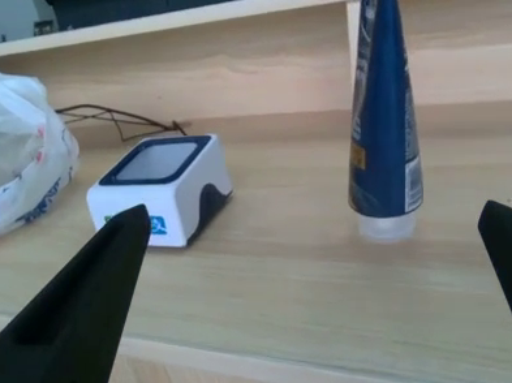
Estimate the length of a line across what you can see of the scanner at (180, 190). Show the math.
True span ~ 13.7 cm
Endpoints: (87, 190), (232, 190)
Span in pixels = 232 - 87 = 145 px
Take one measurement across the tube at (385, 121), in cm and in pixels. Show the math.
True span ~ 4.3 cm
Endpoints: (351, 121), (416, 121)
Span in pixels = 416 - 351 = 65 px
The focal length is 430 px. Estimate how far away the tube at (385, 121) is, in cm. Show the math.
Distance from the camera = focal length * true span / span in pixels = 430 * 4.3 / 65 = 28.4 cm
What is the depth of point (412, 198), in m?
0.312
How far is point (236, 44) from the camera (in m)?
0.658
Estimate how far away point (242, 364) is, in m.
0.262
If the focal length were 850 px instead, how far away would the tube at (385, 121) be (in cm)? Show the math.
Distance from the camera = focal length * true span / span in pixels = 850 * 4.3 / 65 = 56.2 cm
